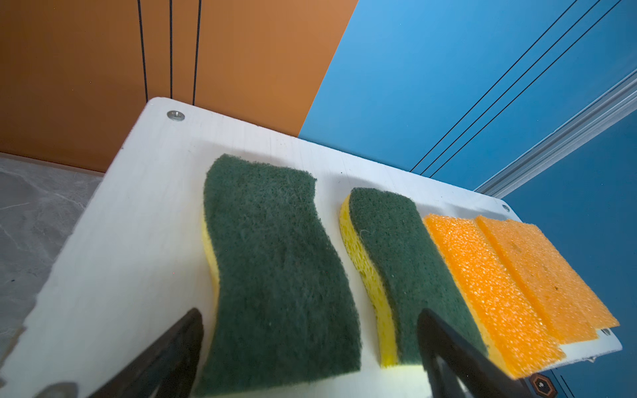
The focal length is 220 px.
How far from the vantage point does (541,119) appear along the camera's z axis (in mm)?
515

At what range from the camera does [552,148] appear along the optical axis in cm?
54.9

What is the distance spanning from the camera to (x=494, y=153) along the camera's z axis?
0.580 m

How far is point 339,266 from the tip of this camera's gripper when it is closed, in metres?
0.035

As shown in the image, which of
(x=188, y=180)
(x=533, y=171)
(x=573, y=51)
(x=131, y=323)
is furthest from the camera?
(x=533, y=171)

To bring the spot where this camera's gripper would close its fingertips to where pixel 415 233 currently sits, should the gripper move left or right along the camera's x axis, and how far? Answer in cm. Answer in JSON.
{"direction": "right", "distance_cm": 8.1}

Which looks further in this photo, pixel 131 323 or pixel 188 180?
pixel 188 180

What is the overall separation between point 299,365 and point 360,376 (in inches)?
1.98

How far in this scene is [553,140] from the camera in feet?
1.788

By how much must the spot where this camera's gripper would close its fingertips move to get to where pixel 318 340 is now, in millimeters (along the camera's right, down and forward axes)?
(4, 8, 3)

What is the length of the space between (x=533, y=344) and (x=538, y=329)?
2.1 cm

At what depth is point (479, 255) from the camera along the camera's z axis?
0.200m

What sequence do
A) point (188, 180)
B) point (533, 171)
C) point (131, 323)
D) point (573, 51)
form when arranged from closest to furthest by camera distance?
point (131, 323) < point (188, 180) < point (573, 51) < point (533, 171)

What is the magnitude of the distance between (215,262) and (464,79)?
52.5 centimetres

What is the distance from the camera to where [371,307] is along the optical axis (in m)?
0.147

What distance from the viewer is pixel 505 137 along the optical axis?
544 millimetres

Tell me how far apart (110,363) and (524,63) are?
2.123ft

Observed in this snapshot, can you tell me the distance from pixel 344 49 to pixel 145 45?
0.999 feet

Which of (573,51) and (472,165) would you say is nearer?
(573,51)

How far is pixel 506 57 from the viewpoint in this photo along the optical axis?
1.327ft

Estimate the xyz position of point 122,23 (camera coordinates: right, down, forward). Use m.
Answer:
(-0.265, -0.225, 0.313)

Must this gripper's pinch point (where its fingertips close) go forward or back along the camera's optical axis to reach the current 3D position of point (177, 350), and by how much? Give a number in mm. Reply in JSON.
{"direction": "back", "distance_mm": 18}

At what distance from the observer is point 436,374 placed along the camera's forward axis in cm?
8.3

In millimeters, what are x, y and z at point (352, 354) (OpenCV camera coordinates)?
(18, 66, 99)

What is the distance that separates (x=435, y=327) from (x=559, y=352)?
0.170 meters

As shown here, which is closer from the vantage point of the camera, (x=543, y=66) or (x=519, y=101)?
(x=543, y=66)

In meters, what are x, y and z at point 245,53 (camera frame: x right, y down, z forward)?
(-0.105, -0.211, 0.355)
